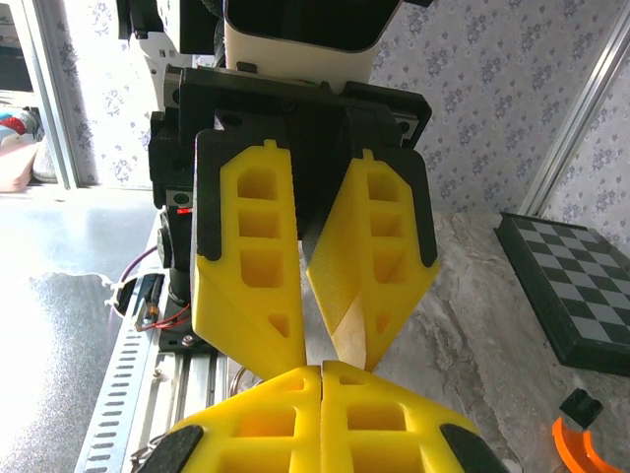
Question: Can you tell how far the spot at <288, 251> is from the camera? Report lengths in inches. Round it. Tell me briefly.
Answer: About 4 inches.

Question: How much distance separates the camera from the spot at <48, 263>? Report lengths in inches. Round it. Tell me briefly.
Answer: 21 inches, roughly.

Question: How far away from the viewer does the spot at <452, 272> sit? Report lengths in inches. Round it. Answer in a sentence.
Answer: Its depth is about 26 inches.

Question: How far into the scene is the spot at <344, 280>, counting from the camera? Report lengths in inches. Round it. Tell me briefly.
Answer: Roughly 5 inches.

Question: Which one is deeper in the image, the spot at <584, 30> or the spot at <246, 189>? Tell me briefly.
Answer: the spot at <584, 30>

